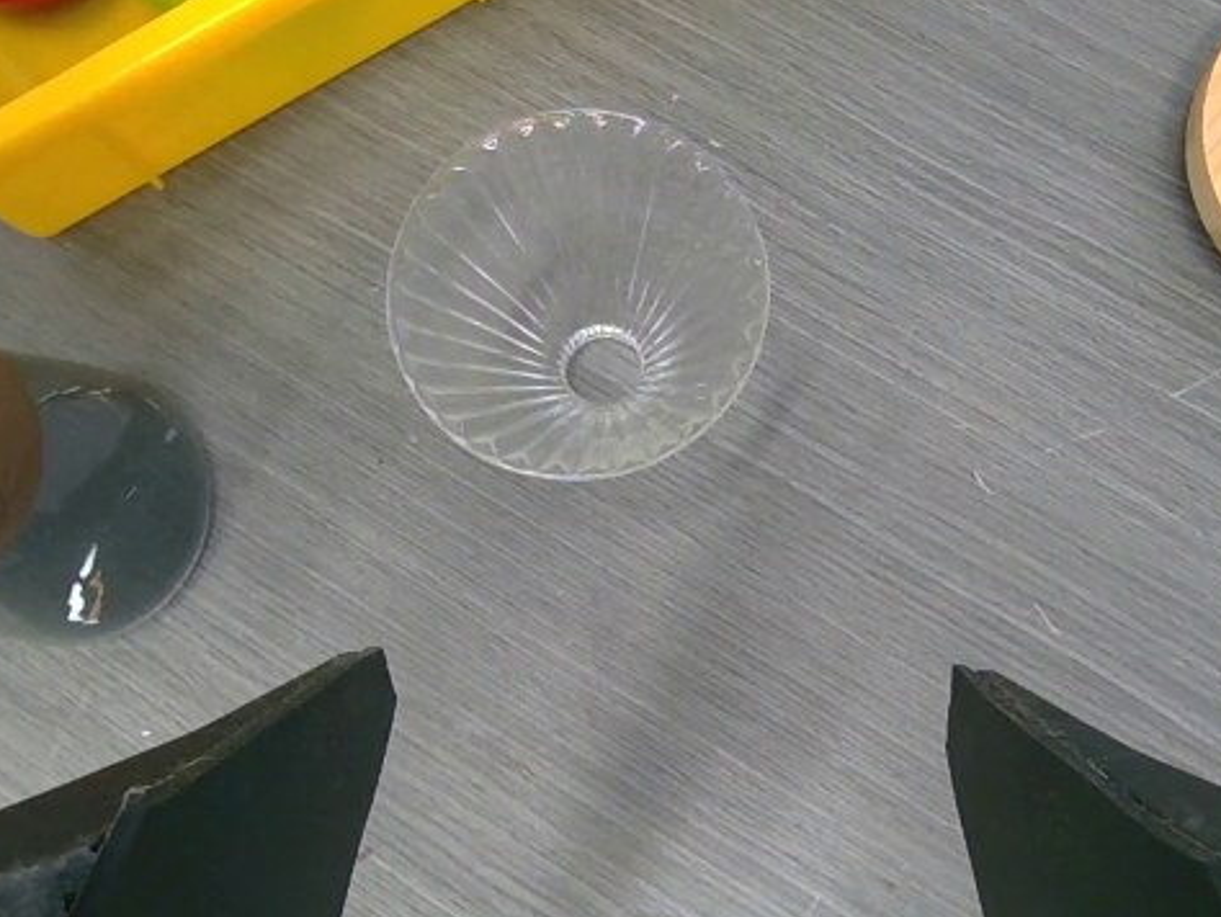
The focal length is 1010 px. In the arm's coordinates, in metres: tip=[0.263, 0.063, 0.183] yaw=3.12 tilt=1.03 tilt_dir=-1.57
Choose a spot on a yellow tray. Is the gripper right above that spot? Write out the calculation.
Yellow tray: at (21, 117)
Spot straight below the gripper: (688, 705)
Offset right in the image ≈ -0.186 m
Offset up in the image ≈ 0.159 m
Image right, in the arm's axes = (cos(yaw), sin(yaw)) = (cos(3.12), sin(3.12)) = (-1.000, 0.022)
Image up, in the arm's axes = (-sin(yaw), cos(yaw)) = (-0.022, -1.000)
Move = offset right · image right + offset up · image up = -0.186 · (-1.000, 0.022) + 0.159 · (-0.022, -1.000) = (0.183, -0.163) m
New position = tip + move = (0.263, 0.063) + (0.183, -0.163) = (0.446, -0.100) m
Length of the move = √(0.183² + (-0.163)²) = 0.245 m
Lined up (within 0.02 m)? 0.245 ≥ 0.02, so no
